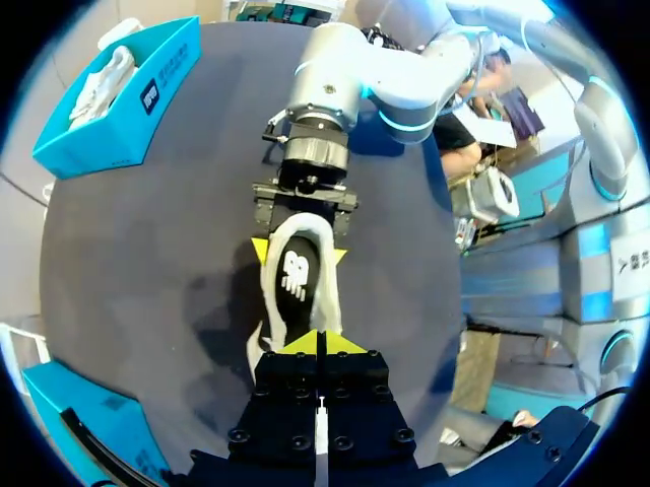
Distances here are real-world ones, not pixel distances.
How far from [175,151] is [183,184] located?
0.239ft

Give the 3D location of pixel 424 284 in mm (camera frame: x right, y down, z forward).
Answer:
(189, 68, 368)

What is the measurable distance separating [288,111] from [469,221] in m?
1.154

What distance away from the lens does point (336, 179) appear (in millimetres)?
220

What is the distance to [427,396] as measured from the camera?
0.332 meters

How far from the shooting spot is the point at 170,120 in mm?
278

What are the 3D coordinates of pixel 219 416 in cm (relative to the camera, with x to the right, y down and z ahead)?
(-16.1, 26.3, 22.8)

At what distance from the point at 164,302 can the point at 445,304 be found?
499mm

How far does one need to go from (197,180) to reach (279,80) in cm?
29.3

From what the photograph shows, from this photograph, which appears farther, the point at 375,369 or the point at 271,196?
the point at 271,196

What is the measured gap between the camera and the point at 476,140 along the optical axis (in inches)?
33.85

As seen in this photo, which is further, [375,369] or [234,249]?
[234,249]

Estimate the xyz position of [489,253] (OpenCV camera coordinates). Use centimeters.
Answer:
(59.8, 1.8, 60.6)

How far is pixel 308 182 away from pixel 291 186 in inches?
1.50

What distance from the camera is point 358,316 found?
0.320 m

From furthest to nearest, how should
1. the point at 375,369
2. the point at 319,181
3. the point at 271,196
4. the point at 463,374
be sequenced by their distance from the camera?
the point at 463,374 → the point at 271,196 → the point at 319,181 → the point at 375,369

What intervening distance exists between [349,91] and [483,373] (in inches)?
95.80

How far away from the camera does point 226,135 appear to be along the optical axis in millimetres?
308

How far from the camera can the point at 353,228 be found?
0.344 meters

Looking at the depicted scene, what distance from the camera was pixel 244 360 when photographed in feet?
0.857

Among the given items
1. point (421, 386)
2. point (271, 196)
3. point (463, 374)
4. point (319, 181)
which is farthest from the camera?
point (463, 374)

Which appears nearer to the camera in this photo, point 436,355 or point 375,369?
point 375,369

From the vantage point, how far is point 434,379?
0.343m
